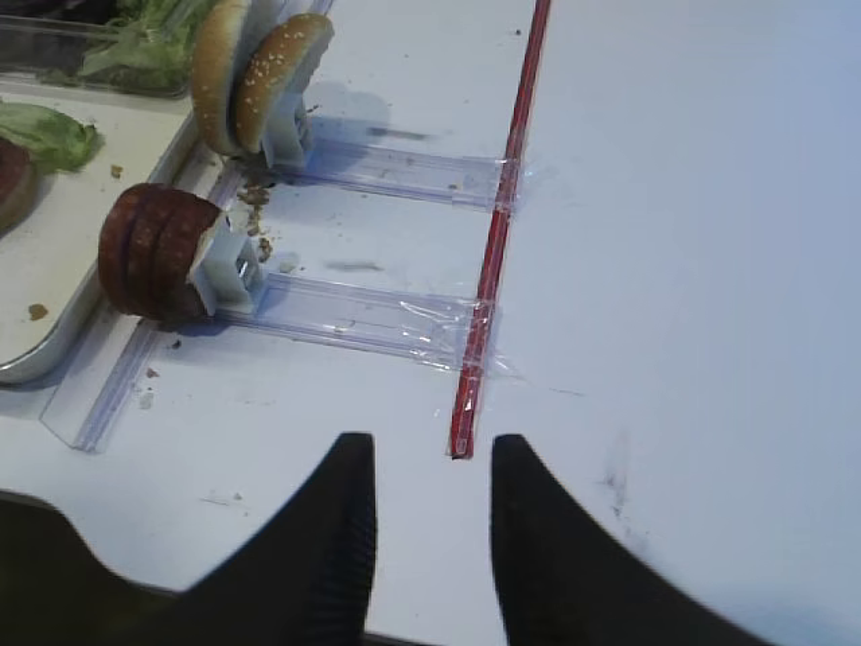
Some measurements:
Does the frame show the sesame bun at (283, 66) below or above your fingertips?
Above.

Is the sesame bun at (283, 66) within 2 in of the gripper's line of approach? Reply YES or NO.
NO.

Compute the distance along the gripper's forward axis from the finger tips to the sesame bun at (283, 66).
25.0 cm.

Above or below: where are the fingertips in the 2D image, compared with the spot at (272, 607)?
Above.

